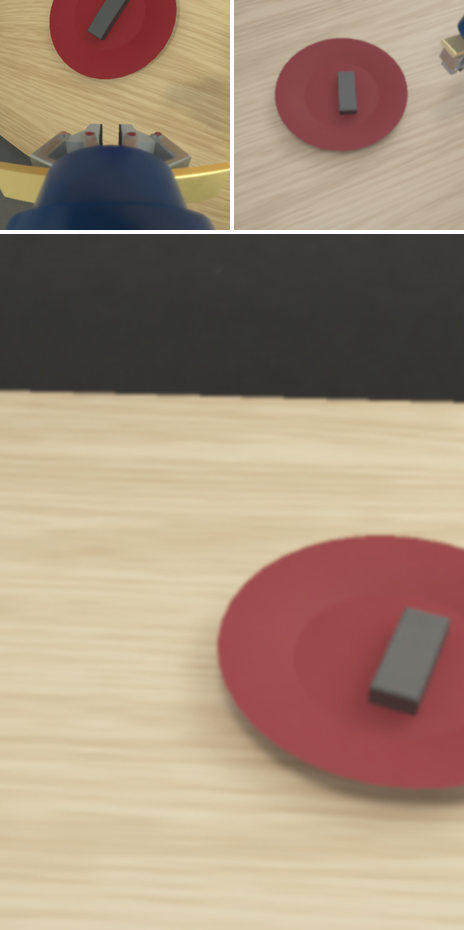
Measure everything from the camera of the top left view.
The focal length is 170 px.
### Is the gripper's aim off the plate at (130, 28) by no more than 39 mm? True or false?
False

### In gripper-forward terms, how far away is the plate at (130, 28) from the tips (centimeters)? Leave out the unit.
17.3

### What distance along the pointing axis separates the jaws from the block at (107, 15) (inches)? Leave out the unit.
6.8

